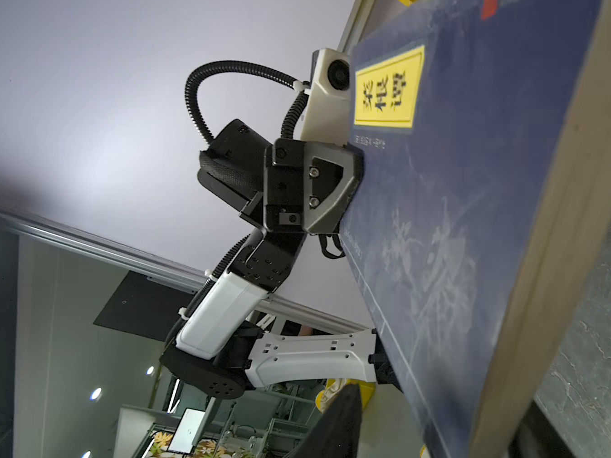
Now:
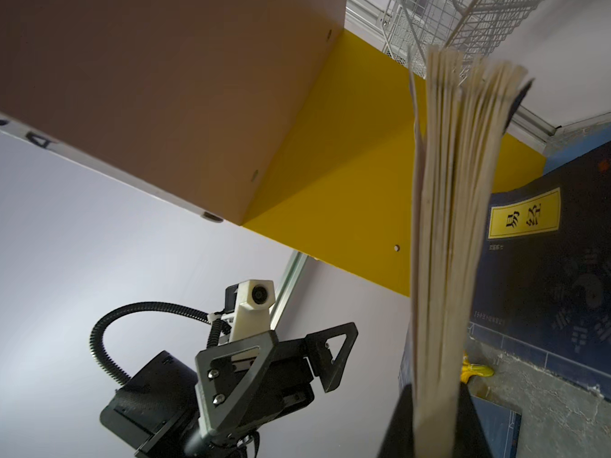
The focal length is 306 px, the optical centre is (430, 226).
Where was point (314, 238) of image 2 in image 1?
out of view
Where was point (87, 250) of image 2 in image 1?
[128, 38]
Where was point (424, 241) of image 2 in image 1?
moved
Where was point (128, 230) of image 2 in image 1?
[163, 19]
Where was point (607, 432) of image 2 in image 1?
out of view
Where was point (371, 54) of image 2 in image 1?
out of view
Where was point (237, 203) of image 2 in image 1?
out of view
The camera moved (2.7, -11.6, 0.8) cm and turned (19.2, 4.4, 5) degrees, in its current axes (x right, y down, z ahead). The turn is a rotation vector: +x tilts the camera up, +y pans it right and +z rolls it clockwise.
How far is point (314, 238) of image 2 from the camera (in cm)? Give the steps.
Match in image 1: out of view, so can't triangulate
Estimated depth ≈ 27.1 cm
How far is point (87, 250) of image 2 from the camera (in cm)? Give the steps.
Match in image 1: (128, 38)
Lens distortion: small, but non-square pixels can throw off triangulation
Estimated depth ≈ 56.3 cm
